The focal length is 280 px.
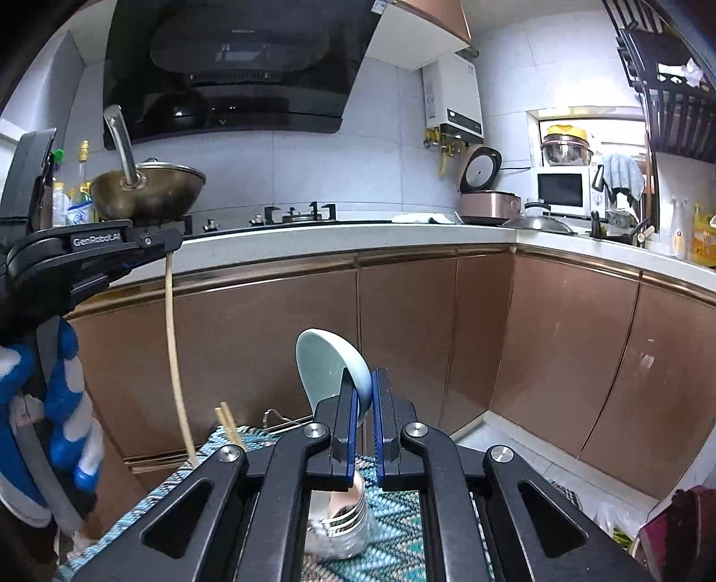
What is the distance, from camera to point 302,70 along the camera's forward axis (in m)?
0.64

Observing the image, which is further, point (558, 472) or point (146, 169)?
point (558, 472)

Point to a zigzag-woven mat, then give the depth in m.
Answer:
(394, 515), 0.278 m

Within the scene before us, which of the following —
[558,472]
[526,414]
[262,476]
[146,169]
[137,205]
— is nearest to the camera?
[262,476]

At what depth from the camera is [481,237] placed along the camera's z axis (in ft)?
2.25

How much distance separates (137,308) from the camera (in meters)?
0.32

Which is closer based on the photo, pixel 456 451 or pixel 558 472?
pixel 456 451

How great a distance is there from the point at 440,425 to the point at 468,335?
0.31 meters

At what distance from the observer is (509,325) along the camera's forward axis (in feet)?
2.87

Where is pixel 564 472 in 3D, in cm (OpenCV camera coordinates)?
(70.5, 59.0, 64.3)

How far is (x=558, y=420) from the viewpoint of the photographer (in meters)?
0.72

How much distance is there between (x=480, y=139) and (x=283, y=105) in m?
1.03

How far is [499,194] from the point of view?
3.589ft

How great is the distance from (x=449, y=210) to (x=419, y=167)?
0.29 meters

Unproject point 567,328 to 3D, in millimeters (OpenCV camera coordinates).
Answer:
(627, 73, 682)

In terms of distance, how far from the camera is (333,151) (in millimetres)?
978

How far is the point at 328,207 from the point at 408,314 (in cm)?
40.2

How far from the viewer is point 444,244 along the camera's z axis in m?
0.62
